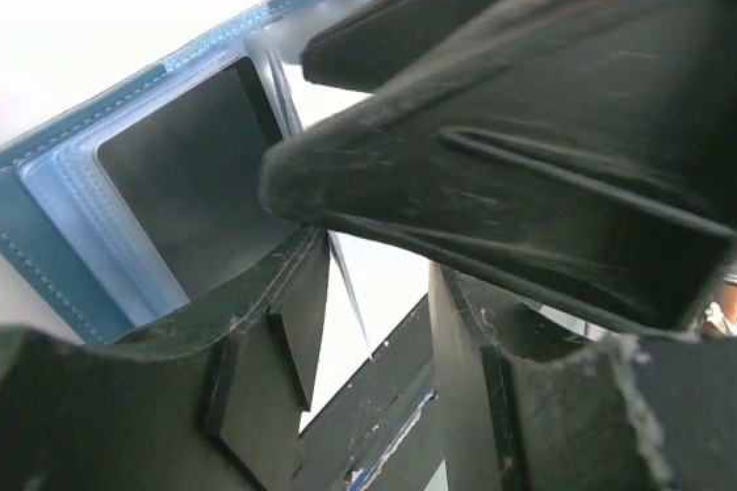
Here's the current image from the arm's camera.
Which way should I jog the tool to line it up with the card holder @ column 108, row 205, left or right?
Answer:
left
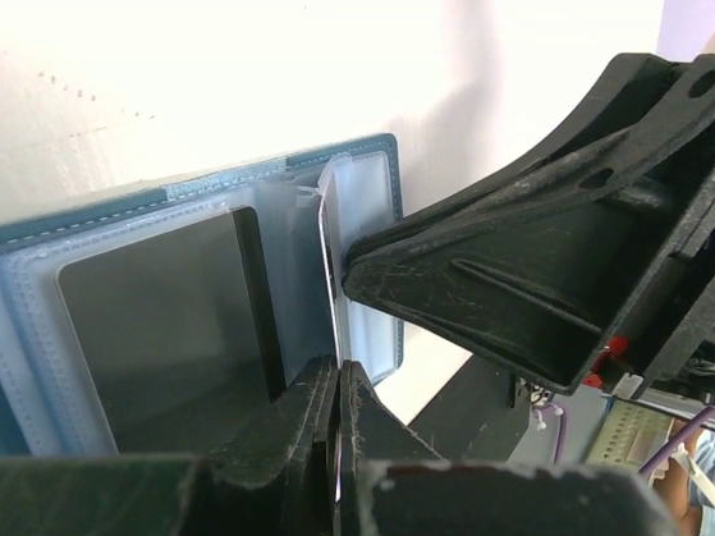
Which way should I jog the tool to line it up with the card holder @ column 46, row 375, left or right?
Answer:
left
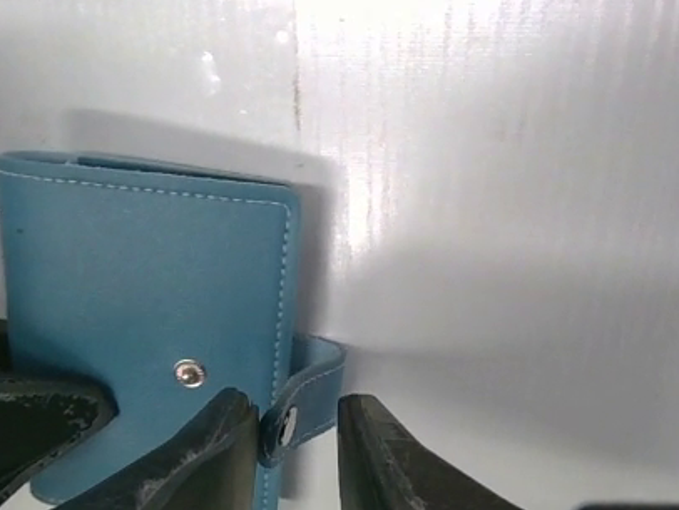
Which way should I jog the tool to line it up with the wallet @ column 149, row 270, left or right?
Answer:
left
